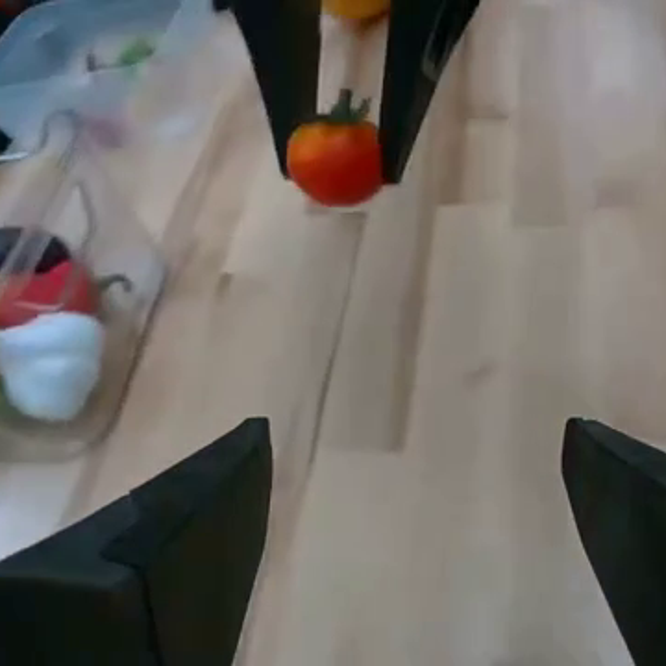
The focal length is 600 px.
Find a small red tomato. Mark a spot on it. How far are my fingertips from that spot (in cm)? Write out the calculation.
Where the fingertips would meet: at (421, 443), depth ≈ 11.0 cm
Small red tomato: at (333, 150), depth ≈ 18.1 cm
Forward = object depth - fingertip depth = 18.1 - 11.0 = 7.1 cm
Right of the fingertips ≈ -2.0 cm
Down from the fingertips ≈ -7.6 cm
Total distance = √(forward² + right² + down²) = √(7.1² + (-2.0)² + (-7.6)²) = 10.6 cm
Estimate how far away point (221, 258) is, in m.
0.38
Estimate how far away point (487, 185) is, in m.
0.36
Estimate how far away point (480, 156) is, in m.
0.37
